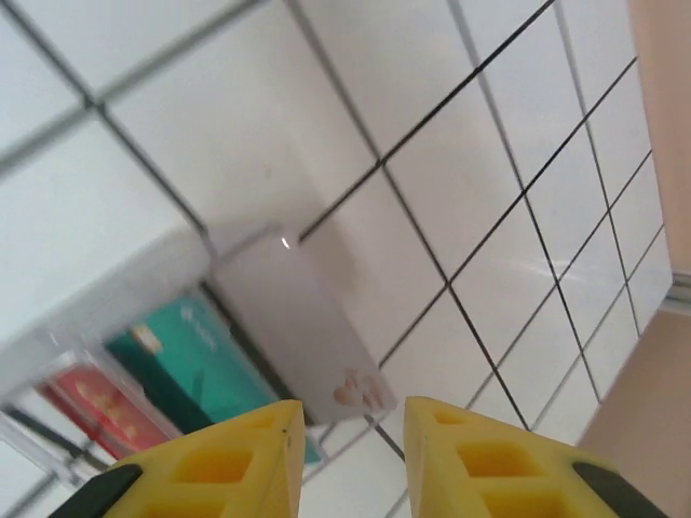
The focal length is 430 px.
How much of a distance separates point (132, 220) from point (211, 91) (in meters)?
0.07

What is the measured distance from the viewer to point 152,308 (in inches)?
5.42

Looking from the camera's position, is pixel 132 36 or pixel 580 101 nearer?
pixel 132 36

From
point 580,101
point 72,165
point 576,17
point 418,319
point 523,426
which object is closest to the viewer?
point 72,165

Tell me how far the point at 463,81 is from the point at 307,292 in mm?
194

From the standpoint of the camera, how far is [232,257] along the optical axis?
0.14 metres

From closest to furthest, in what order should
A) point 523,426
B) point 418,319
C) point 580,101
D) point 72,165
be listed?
1. point 72,165
2. point 418,319
3. point 580,101
4. point 523,426

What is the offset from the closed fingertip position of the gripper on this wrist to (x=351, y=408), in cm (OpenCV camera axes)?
(0.1, 2.7, 8.7)

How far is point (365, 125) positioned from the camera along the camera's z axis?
232mm

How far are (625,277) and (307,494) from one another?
15.73 inches

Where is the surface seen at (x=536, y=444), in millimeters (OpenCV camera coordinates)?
(31, 29, 68)

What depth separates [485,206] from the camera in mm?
300

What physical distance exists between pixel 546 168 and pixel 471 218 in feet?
0.31

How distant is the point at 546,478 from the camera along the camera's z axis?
0.06m

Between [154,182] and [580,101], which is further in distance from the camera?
[580,101]

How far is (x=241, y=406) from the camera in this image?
15.7 centimetres

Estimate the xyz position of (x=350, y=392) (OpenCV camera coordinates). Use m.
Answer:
(0.002, 0.053, 0.175)

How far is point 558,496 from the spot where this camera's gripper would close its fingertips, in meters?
0.04

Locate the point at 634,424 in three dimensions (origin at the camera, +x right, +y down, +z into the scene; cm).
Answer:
(32.8, 18.3, 47.9)

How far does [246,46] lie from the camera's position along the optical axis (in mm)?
189

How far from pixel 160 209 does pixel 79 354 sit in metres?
0.07

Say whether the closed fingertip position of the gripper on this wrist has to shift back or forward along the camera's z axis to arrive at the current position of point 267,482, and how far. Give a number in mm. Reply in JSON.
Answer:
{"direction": "back", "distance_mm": 33}

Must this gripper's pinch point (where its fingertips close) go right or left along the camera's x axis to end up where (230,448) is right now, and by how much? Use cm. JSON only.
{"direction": "left", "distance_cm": 2.1}

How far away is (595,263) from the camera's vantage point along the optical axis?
0.41 metres

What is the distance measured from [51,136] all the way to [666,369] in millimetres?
632

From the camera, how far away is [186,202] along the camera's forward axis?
0.18 m
